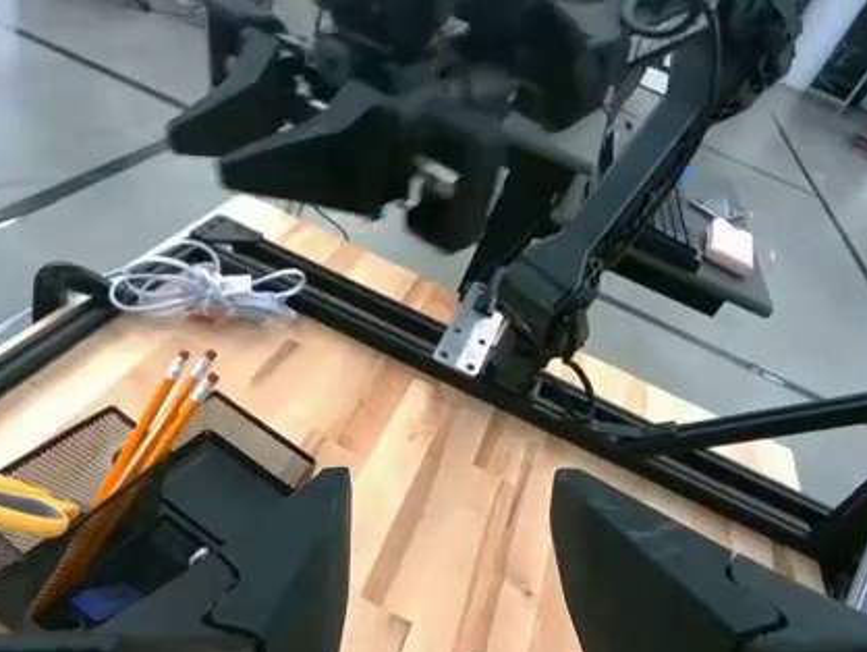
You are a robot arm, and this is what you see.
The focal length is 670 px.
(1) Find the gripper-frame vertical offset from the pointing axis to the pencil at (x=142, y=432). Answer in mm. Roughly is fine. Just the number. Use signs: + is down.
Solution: 112
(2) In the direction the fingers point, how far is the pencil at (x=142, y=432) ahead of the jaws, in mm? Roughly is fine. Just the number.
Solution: 271
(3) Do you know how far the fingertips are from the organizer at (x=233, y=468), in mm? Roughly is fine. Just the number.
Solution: 448
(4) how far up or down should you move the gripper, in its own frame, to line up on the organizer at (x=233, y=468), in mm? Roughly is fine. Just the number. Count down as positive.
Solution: 192
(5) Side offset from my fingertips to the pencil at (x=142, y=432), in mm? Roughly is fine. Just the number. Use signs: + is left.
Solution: 162
